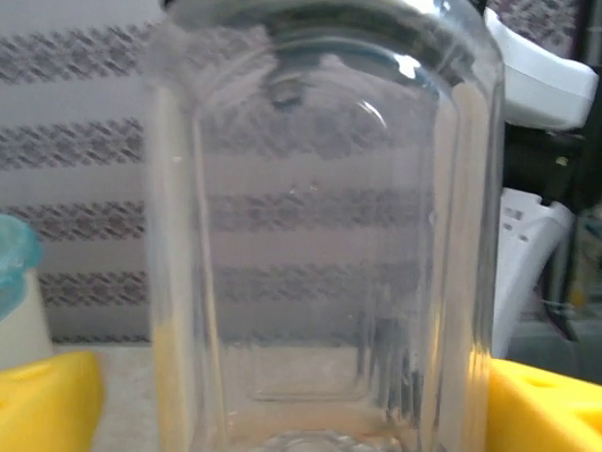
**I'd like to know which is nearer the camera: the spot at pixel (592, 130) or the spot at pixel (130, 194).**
the spot at pixel (592, 130)

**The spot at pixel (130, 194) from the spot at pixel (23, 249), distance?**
30.8 centimetres

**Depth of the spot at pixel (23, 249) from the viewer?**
42.9 centimetres

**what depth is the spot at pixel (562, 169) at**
40.2 centimetres

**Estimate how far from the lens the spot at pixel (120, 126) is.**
68.4 centimetres

